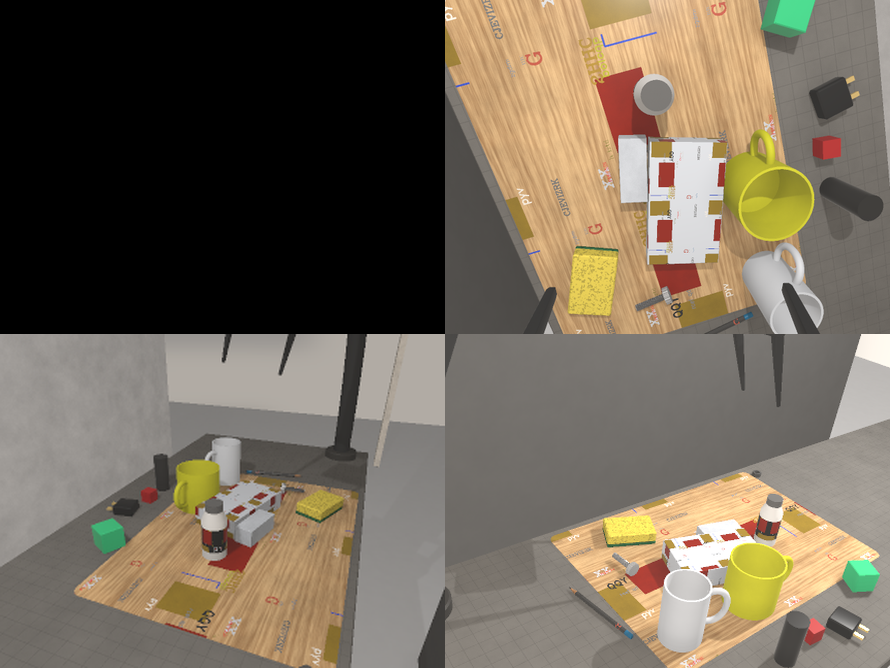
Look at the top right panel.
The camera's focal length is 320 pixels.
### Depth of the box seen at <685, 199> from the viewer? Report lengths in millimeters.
403

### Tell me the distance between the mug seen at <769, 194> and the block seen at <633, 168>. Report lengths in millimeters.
201

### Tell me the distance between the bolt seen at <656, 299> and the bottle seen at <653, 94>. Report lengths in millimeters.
304

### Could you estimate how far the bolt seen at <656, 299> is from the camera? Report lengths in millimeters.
461

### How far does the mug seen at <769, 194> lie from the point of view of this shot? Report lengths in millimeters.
453

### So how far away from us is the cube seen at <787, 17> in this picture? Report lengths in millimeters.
361

